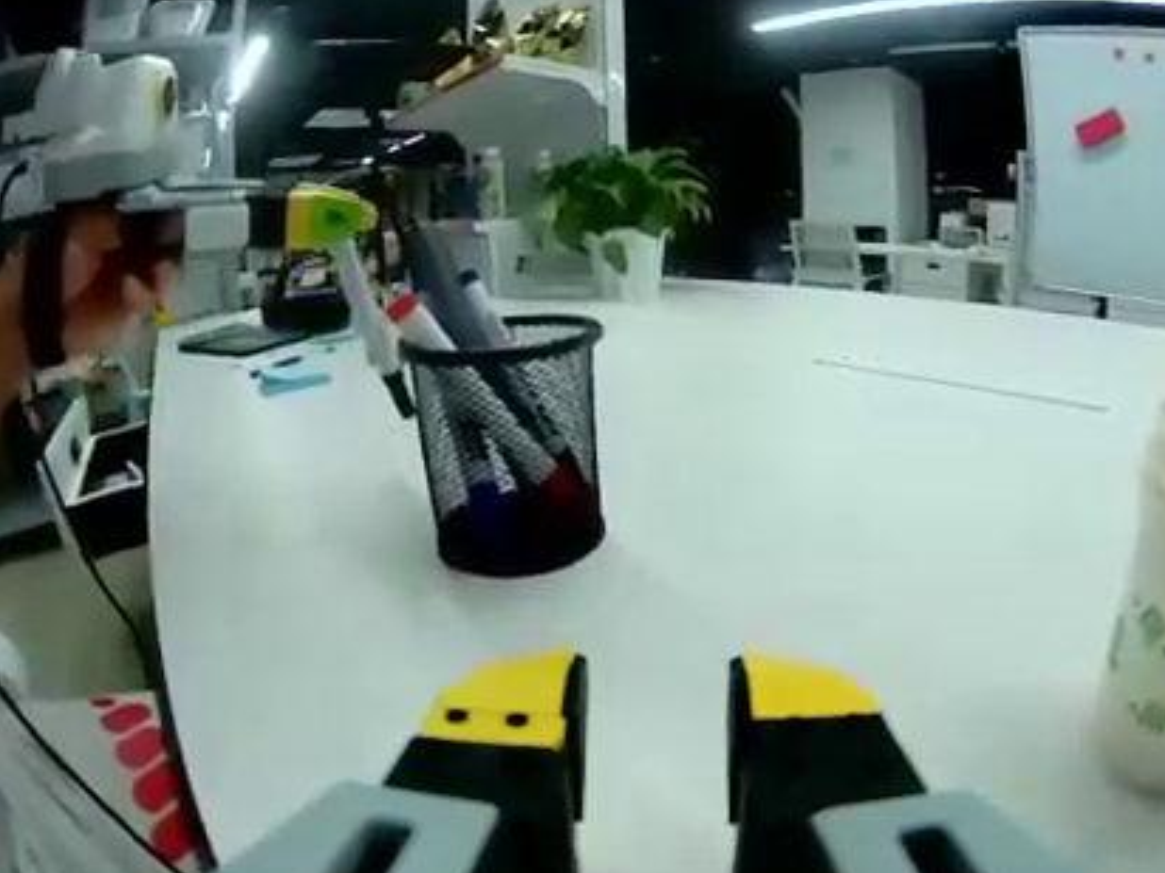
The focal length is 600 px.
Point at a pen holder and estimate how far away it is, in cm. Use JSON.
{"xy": [507, 439], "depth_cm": 22.5}
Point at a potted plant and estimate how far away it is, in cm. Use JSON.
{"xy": [615, 202], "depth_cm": 104.7}
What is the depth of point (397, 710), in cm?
15.4
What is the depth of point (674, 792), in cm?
12.8
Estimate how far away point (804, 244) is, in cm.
355.8
